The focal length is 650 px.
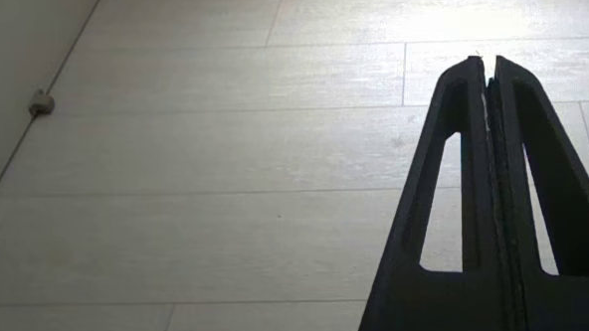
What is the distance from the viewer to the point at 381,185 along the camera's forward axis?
100.9cm

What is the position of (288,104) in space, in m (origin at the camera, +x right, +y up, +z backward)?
(-0.006, 0.111, -1.183)

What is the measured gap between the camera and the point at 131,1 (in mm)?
1524

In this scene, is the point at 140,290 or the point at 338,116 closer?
the point at 140,290

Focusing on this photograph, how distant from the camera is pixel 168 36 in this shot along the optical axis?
140.3cm

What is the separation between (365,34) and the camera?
129.8cm

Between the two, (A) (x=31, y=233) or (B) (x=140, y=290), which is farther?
(A) (x=31, y=233)

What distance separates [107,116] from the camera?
1.254 m

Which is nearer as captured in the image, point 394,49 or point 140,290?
point 140,290

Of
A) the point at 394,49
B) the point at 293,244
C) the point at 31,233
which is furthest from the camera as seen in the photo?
the point at 394,49

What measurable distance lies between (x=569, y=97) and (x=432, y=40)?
0.308m

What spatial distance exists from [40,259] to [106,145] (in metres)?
0.227

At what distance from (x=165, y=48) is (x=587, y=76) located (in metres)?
0.837

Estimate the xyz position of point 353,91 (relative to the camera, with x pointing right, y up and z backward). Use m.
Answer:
(0.111, 0.136, -1.178)

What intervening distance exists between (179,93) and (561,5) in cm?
78.8

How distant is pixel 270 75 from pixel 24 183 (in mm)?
444

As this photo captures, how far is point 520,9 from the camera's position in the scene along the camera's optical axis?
1.277 metres

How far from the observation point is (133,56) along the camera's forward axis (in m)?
1.370

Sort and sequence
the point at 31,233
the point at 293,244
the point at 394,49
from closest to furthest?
the point at 293,244 → the point at 31,233 → the point at 394,49

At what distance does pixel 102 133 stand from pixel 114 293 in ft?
1.122

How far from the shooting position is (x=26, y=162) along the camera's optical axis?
1211 mm

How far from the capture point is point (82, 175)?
3.814ft

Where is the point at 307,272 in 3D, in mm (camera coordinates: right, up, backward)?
(24, -148, -933)
